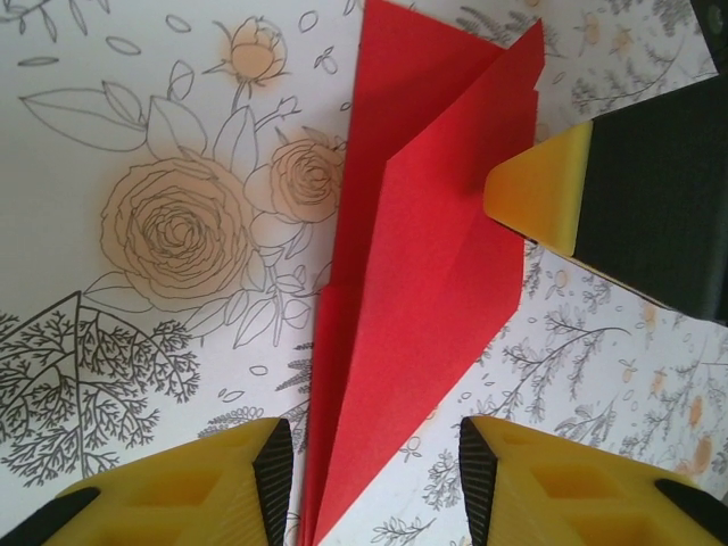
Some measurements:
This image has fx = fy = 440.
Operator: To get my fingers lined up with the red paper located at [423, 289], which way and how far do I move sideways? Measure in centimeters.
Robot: right by 1.8 cm
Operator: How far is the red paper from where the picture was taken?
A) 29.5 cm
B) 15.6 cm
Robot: B) 15.6 cm
